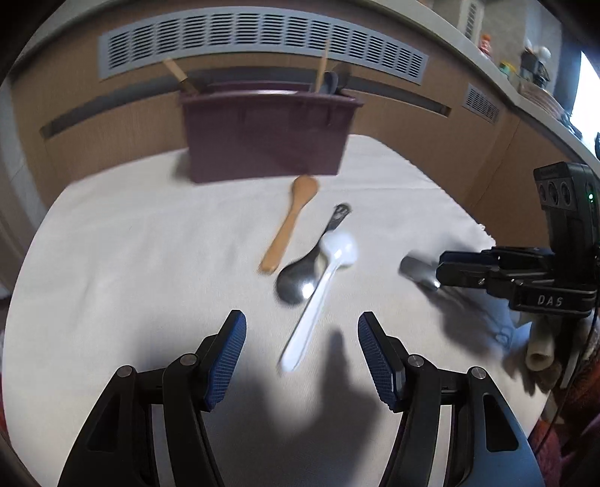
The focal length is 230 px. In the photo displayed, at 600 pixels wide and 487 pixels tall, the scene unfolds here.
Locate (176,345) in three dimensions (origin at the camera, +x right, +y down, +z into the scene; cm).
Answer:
(-8.1, 6.0, 12.6)

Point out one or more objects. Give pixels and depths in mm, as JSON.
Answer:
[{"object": "metal spoon", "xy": [304, 277], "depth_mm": 175}, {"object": "white plastic spoon", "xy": [319, 296], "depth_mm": 167}, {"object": "grey metal utensil", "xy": [416, 272], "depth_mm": 194}, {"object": "wooden spoon", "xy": [291, 221], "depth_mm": 211}, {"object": "maroon utensil holder", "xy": [263, 139], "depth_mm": 215}]

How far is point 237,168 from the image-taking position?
23.6 cm

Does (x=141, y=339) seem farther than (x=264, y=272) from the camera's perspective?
No

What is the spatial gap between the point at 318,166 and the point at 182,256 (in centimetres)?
18.4

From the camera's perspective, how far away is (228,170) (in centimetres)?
23.4

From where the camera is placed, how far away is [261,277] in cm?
17.1

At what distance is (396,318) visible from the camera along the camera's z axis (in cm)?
16.2

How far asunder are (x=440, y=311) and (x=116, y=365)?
0.833 ft

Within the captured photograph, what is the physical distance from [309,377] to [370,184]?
0.24 metres

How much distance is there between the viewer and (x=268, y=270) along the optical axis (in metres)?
0.17

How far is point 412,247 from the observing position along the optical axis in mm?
216

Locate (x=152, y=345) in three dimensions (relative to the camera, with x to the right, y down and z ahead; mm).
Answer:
(-99, 62, 122)

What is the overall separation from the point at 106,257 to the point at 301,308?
18.2 cm

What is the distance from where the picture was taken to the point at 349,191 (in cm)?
26.4

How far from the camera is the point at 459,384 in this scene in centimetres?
6.2

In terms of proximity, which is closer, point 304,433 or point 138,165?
point 304,433
